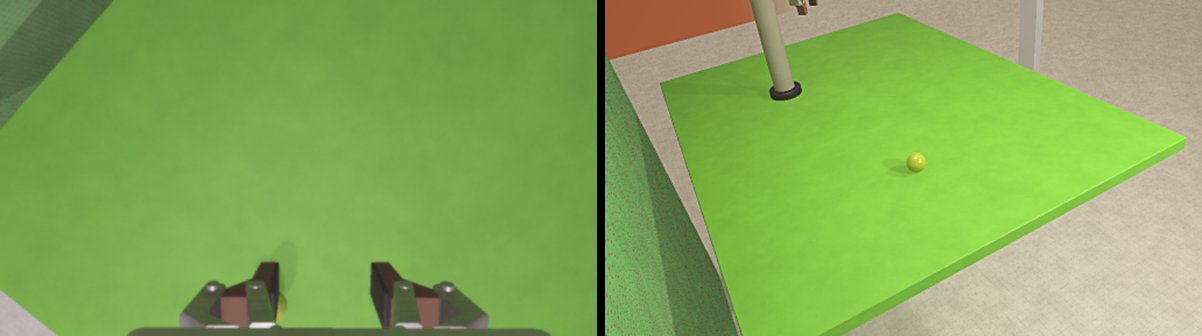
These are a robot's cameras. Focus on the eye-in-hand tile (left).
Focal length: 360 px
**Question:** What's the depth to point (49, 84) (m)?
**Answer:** 0.444 m

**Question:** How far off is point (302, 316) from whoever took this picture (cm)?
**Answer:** 49.7 cm

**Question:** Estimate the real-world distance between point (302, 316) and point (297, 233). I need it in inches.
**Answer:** 4.7 in

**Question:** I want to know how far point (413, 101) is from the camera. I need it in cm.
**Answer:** 45.9 cm

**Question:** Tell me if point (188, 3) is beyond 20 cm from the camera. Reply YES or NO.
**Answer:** YES

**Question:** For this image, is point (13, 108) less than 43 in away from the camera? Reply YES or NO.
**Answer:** YES

